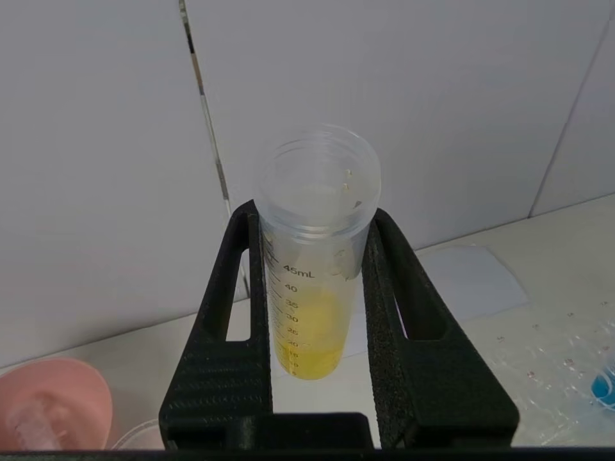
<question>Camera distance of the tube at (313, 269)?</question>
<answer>11.4 cm</answer>
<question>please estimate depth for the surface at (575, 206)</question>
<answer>60.2 cm</answer>
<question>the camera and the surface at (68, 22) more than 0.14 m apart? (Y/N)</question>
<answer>Y</answer>
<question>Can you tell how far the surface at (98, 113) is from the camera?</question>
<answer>31.6 cm</answer>
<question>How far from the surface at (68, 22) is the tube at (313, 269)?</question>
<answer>27.7 cm</answer>
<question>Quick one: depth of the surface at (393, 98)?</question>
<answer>39.8 cm</answer>
